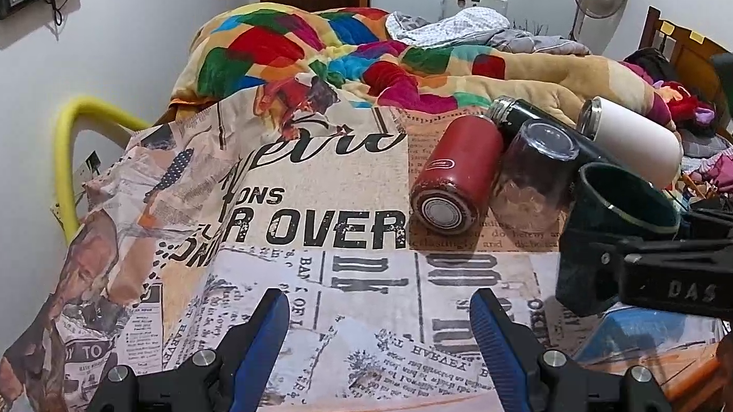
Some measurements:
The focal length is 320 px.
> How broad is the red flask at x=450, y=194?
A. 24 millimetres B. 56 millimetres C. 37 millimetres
B
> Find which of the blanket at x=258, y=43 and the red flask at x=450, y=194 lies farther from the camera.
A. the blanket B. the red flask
A
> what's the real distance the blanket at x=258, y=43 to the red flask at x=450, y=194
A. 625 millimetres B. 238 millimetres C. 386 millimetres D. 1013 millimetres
A
